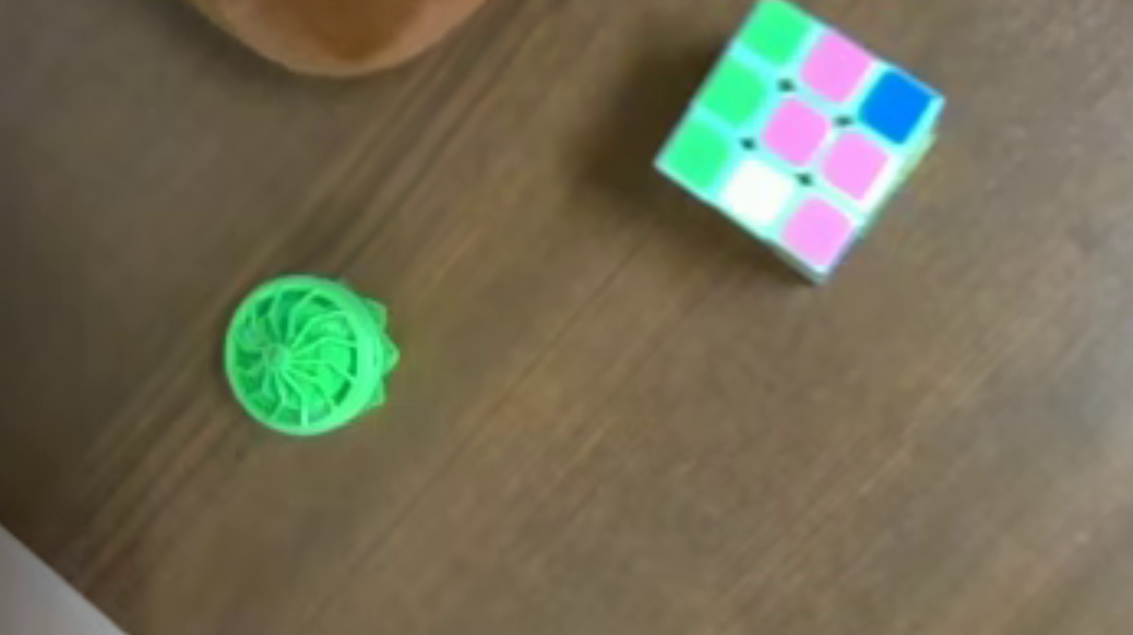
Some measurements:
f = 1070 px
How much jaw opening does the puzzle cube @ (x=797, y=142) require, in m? Close to 0.057 m.
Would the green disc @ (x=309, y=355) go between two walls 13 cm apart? yes
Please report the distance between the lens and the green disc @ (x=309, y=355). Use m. Close to 0.341 m.
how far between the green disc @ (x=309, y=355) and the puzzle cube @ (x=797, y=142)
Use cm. They're about 17.1 cm apart.
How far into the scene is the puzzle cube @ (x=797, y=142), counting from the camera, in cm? Maybe 28.5 cm.
